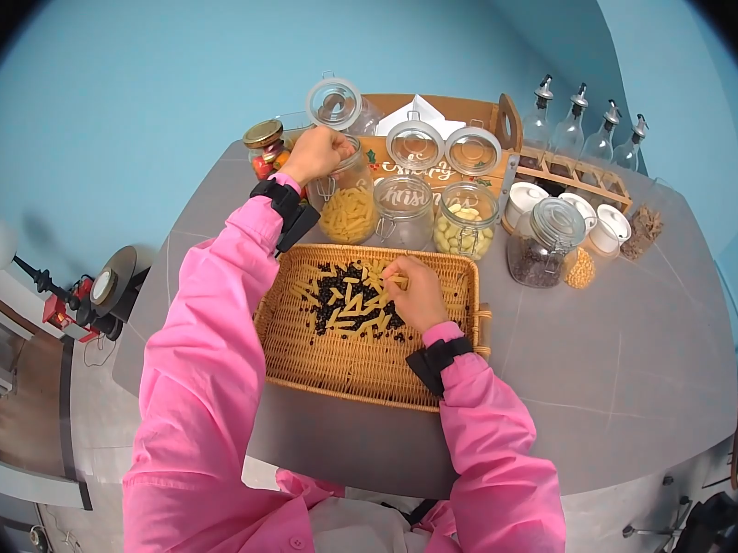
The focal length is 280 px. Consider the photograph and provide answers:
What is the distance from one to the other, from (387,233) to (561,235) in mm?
270

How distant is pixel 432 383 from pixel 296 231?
0.878 ft

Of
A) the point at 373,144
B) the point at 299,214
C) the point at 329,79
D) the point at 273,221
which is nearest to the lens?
the point at 273,221

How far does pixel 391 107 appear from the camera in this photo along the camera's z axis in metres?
0.557

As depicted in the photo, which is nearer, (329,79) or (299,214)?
(299,214)

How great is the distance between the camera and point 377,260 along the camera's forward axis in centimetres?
48.9

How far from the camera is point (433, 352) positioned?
1.117 ft

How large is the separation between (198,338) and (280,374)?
0.232 m

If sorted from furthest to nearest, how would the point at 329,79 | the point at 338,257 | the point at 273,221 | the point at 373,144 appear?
the point at 338,257, the point at 373,144, the point at 329,79, the point at 273,221

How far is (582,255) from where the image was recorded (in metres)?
0.441

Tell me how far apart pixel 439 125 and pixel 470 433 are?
0.559 m

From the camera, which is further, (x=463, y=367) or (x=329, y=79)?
(x=329, y=79)

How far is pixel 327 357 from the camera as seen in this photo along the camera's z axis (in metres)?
0.438

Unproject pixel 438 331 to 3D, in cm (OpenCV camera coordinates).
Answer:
(8.5, 6.6, 33.4)

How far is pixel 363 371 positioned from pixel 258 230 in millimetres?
265

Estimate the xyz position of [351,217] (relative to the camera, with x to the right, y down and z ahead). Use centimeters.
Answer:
(-3.0, -10.6, 49.8)

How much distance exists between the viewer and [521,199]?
47.3 cm

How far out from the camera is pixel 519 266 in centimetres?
46.3

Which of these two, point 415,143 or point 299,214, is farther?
point 415,143

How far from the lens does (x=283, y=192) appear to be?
0.964ft

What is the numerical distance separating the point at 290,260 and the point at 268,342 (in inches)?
6.40

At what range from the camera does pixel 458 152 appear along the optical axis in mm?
426

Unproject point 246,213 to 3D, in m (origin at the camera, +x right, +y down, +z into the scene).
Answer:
(-0.129, -0.069, 0.276)
